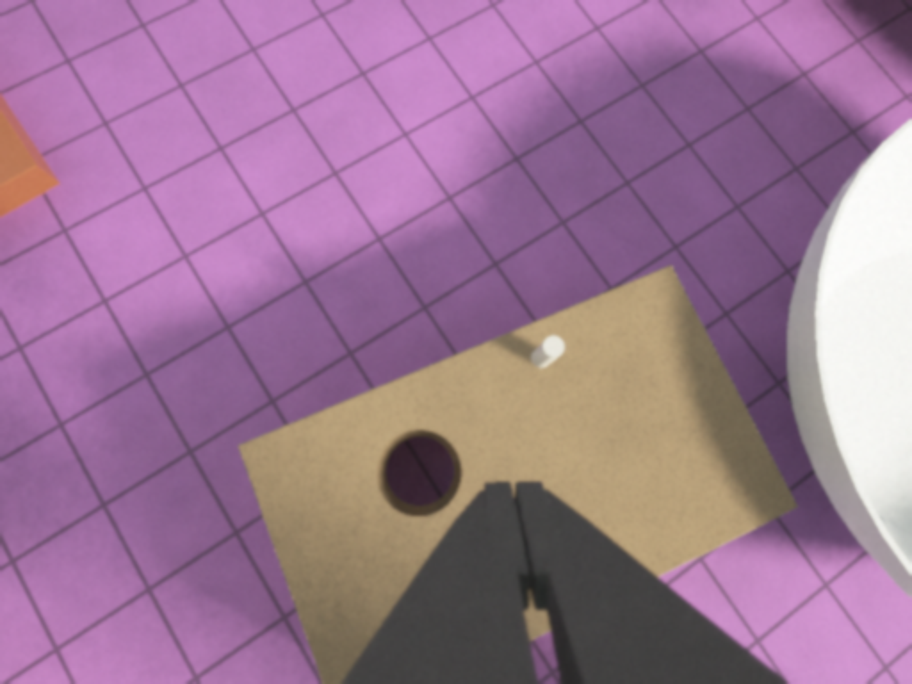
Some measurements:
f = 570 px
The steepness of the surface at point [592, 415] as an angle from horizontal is 0°.
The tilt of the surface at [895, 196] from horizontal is 53°.
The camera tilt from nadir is 12°.
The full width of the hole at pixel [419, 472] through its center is 1.1 in.
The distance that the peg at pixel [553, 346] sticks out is 0.8 in.
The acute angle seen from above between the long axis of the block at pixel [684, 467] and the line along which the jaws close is 22°.
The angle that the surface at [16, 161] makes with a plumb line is 90°.
